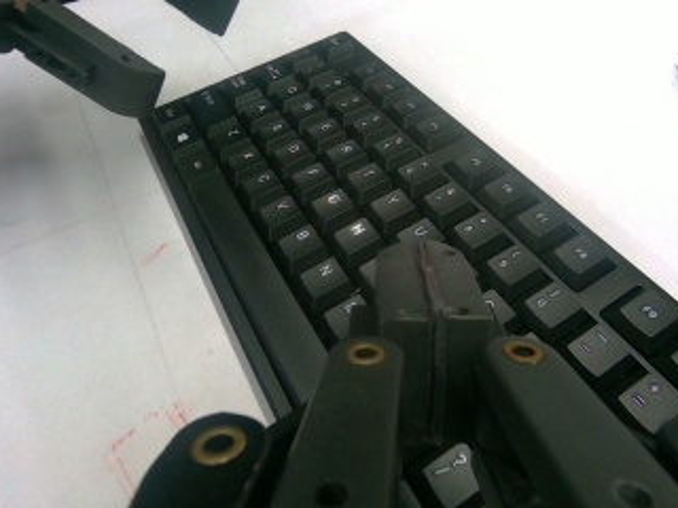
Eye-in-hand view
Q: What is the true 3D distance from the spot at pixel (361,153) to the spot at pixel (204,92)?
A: 0.101 meters.
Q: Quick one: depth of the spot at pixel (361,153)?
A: 0.198 meters.
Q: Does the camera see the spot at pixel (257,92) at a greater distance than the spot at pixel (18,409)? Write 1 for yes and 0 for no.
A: 1
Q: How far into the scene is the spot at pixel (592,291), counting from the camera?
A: 0.147 meters.
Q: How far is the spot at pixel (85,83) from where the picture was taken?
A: 0.181 meters.
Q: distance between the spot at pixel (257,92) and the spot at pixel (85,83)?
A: 0.082 meters.
